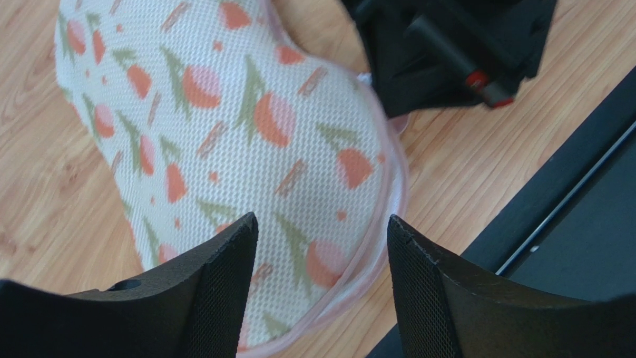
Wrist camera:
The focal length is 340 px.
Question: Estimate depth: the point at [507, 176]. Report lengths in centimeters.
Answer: About 21.0 cm.

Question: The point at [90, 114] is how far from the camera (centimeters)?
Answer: The camera is 26.4 cm from the point at [90, 114].

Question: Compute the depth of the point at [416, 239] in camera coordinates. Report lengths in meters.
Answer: Around 0.112 m.

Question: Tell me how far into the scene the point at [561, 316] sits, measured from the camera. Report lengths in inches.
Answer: 1.7 in, roughly.

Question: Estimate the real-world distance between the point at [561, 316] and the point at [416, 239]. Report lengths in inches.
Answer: Approximately 2.7 in.

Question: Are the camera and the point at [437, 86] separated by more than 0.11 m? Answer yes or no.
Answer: yes

